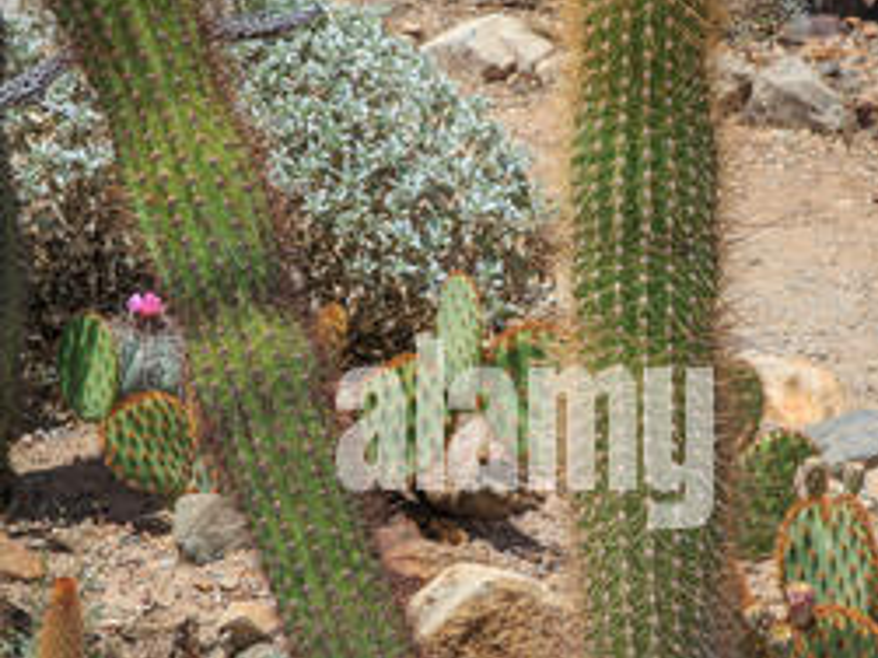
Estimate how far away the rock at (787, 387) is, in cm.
528.1
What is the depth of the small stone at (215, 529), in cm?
429.3
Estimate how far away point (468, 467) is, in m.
4.426
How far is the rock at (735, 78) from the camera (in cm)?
801.2
